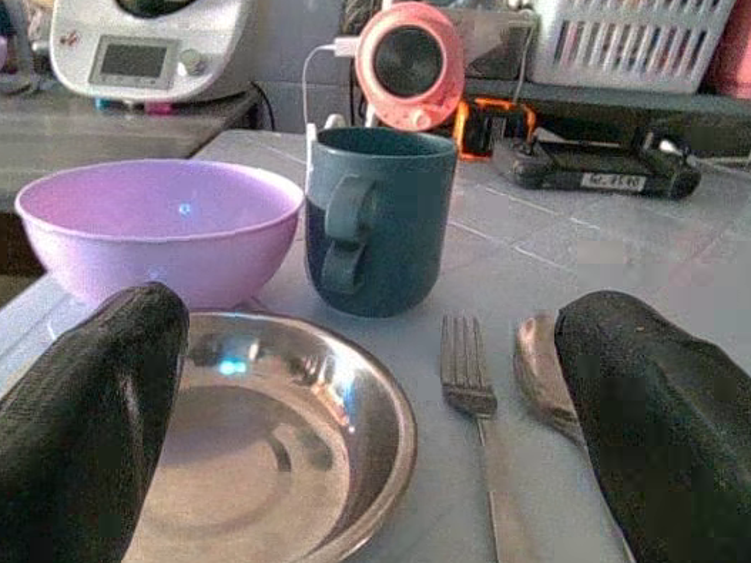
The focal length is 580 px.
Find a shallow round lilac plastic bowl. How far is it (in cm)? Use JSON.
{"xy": [188, 221], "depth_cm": 33.6}
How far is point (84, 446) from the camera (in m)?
0.063
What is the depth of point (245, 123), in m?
0.923
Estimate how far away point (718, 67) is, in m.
0.705
